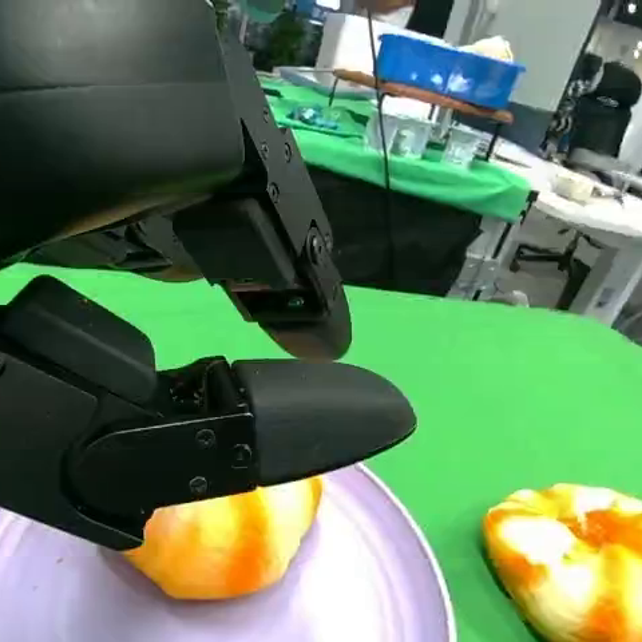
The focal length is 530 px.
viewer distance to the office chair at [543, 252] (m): 3.04
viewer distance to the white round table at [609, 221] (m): 0.94
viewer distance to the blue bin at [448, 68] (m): 0.86
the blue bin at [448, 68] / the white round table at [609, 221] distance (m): 0.40
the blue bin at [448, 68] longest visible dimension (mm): 234
